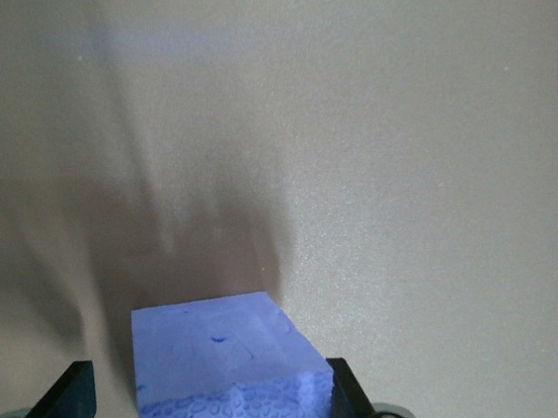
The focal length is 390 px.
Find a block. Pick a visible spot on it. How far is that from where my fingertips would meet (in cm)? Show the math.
Where the fingertips would meet: at (210, 363), depth ≈ 16.4 cm
Block: at (235, 387), depth ≈ 11.4 cm
Forward = object depth - fingertip depth = 11.4 - 16.4 = -5.0 cm
Right of the fingertips ≈ 1.1 cm
Down from the fingertips ≈ -1.1 cm
Straight-line distance = √(forward² + right² + down²) = √((-5.0)² + 1.1² + (-1.1)²) = 5.2 cm
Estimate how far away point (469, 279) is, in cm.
18.7
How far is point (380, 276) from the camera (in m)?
0.182
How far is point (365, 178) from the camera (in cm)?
17.0
